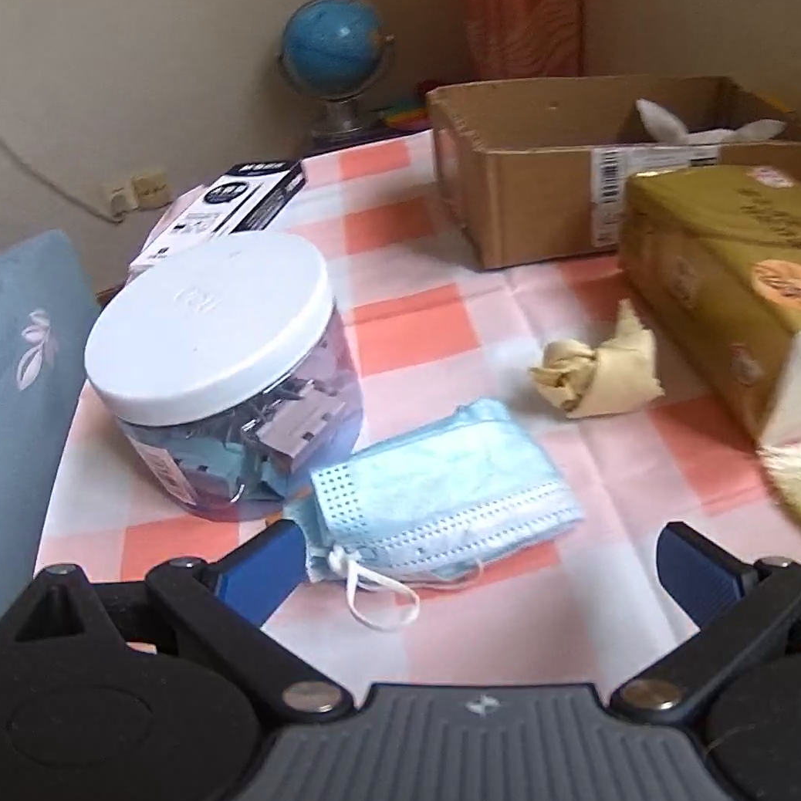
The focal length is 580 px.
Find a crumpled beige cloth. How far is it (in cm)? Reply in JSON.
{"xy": [596, 370], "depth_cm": 21.1}
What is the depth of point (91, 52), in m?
0.88
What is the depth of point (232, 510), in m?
0.21
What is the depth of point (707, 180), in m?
0.25
